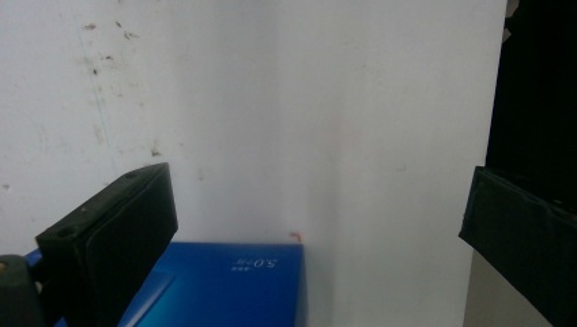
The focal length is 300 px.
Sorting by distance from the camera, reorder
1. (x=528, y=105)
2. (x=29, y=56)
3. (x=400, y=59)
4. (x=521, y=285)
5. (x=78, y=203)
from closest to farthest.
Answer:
(x=521, y=285) → (x=400, y=59) → (x=29, y=56) → (x=78, y=203) → (x=528, y=105)

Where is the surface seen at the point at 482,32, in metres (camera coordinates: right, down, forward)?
(0.127, -0.087, 0.192)

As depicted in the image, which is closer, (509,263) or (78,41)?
(509,263)

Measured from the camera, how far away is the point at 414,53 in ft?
0.657

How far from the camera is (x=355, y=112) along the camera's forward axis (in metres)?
0.216

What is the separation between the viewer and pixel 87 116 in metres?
0.239

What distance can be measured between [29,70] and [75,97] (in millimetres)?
40

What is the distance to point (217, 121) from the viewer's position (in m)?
0.229

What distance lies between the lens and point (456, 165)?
221mm

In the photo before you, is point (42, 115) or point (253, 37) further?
point (42, 115)

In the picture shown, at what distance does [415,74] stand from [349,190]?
9.7 centimetres

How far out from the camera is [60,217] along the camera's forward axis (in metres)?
0.273

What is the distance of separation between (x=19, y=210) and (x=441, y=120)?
1.233ft

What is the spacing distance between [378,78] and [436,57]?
0.039 meters

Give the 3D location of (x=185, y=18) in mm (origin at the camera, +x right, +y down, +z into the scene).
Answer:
(-73, -103, 208)

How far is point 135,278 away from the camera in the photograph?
0.074 m

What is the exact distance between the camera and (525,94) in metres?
0.323
